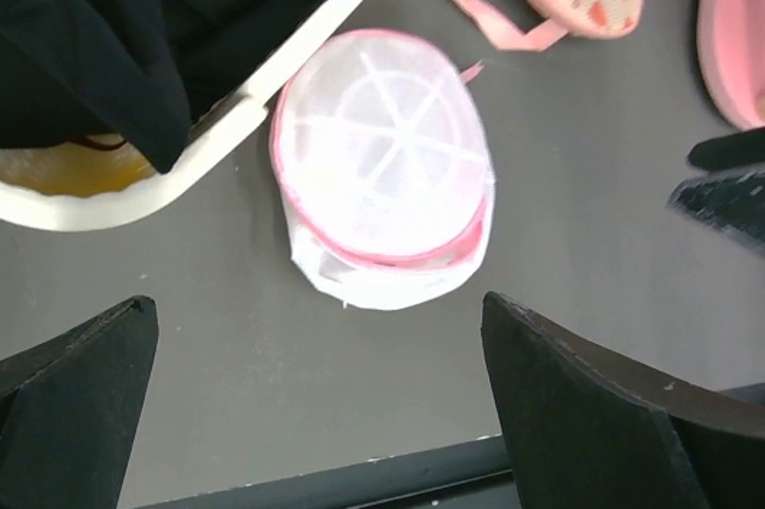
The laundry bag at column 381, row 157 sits 35.2 cm from the camera.
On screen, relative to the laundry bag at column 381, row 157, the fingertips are lower.
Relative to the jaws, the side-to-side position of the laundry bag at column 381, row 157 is 4.0 cm right.
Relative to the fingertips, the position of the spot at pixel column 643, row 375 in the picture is lower.
